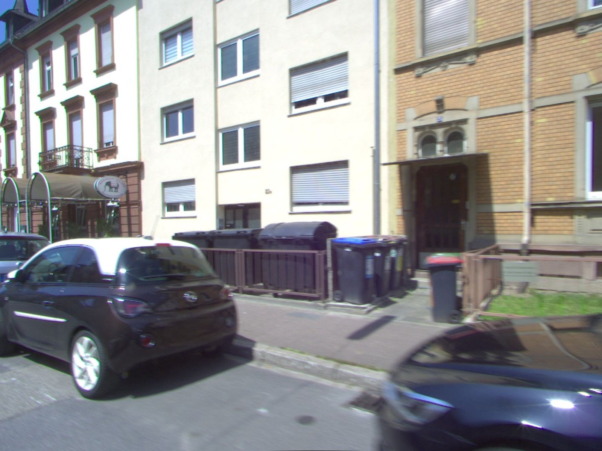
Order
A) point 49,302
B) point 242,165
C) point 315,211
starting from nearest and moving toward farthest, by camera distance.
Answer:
point 49,302 < point 315,211 < point 242,165

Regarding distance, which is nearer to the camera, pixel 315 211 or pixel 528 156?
pixel 528 156

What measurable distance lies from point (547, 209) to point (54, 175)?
15.8m

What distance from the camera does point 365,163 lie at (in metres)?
9.41

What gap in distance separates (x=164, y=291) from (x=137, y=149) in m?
12.9

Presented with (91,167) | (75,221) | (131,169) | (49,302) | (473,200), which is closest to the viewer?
(49,302)

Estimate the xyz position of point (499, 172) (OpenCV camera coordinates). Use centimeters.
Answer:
(416, -107, 763)

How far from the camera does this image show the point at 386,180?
907 centimetres

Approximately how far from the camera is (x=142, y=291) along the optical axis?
3666mm

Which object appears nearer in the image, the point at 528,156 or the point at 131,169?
the point at 528,156

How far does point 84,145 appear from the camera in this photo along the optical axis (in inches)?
686

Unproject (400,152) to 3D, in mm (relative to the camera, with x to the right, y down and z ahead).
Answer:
(2412, -1689, 8857)

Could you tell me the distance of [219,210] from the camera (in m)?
12.7

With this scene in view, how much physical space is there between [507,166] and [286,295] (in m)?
5.25

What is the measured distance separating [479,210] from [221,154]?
846 centimetres

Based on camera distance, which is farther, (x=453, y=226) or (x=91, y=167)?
(x=91, y=167)

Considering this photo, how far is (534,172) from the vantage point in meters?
7.25

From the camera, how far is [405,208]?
851cm

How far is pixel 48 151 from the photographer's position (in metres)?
17.5

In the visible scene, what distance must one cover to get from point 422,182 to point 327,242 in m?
3.18

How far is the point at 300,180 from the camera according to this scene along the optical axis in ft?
35.2

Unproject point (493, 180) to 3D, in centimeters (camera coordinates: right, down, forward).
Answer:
(408, -91, 771)

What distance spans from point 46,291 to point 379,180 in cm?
705
